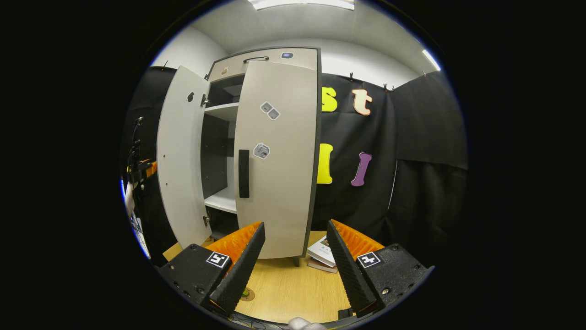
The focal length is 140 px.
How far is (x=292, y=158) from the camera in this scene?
399 millimetres

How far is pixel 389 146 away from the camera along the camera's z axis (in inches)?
36.20

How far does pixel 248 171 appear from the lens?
375 mm

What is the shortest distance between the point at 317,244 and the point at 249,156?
1.819 feet

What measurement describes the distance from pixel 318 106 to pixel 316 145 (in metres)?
0.143

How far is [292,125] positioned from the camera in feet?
1.250

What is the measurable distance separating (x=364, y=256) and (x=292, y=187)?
0.351m

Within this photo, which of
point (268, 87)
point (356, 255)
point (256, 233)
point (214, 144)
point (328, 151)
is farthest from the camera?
point (328, 151)

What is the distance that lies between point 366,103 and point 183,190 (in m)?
1.342

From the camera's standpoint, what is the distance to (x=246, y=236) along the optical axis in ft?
0.378

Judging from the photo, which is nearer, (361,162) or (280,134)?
(280,134)

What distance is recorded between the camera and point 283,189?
41.2cm

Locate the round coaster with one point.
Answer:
[249,297]

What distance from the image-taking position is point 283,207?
0.424m

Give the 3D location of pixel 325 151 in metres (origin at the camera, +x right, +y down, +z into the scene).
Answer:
(0.226, -0.197, 0.957)

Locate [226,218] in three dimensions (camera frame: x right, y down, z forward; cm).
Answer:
(-37.7, 27.3, 67.6)

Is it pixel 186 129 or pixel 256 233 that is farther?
pixel 186 129

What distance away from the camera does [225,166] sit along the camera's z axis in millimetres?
693
